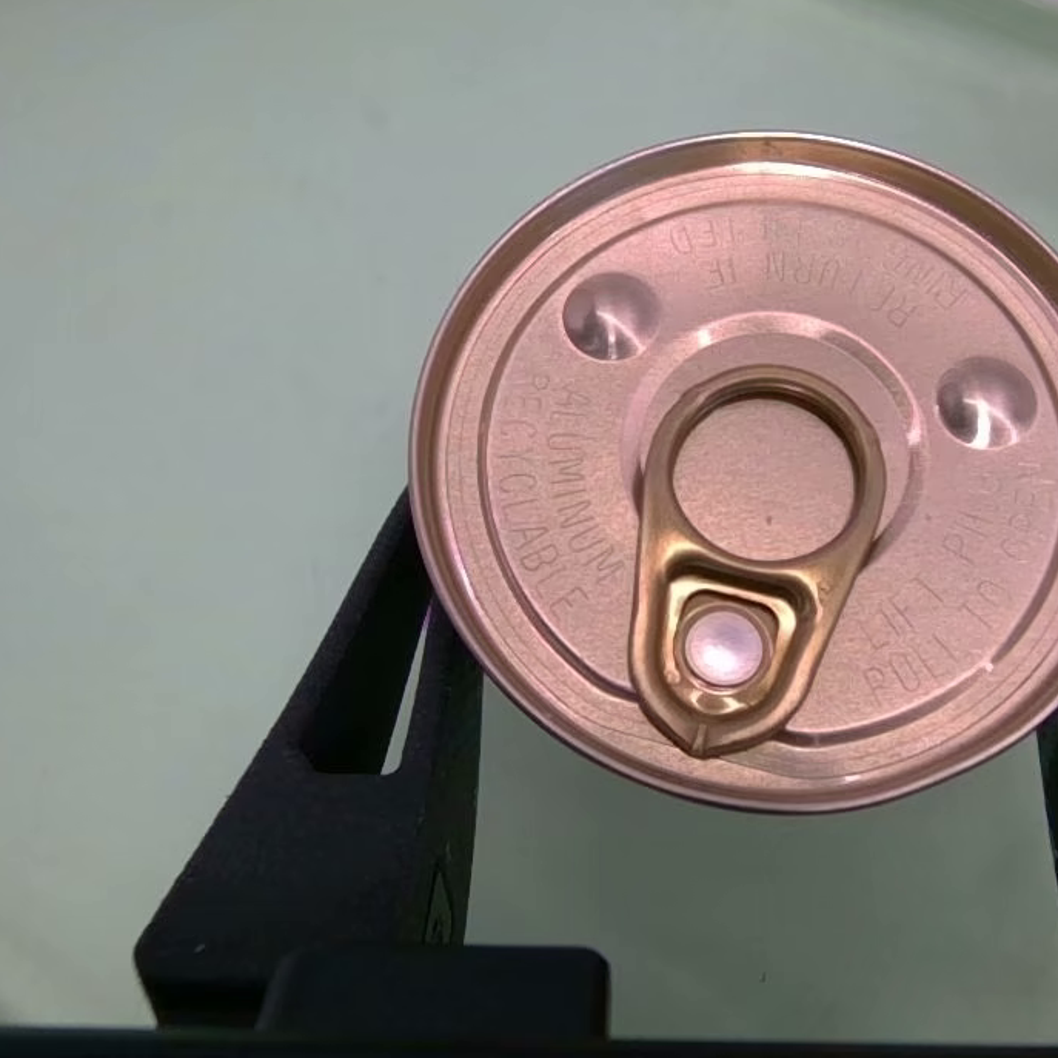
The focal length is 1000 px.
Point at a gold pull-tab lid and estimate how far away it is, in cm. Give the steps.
Location: (733, 613)
Edge pixels: (743, 748), (773, 367)
Apparent size = √((773 − 743)² + (748 − 367)²) = 382 px
Actual size ≈ 3.5 cm
Distance = focal length × actual size / apparent size = 1000 × 3.5 / 382 = 9.2 cm
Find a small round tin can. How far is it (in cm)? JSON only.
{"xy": [781, 439], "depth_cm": 9.4}
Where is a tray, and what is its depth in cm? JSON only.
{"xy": [90, 193], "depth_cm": 22.3}
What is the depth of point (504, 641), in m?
0.090
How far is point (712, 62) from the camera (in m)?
0.225
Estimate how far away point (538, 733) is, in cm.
16.5
